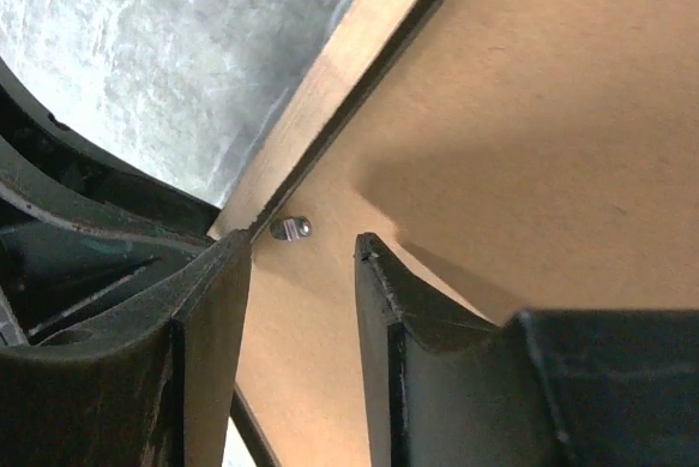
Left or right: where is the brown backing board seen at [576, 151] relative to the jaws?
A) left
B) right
B
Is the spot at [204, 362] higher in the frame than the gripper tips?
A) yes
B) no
B
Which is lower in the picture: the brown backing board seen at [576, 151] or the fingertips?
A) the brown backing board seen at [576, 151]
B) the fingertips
B
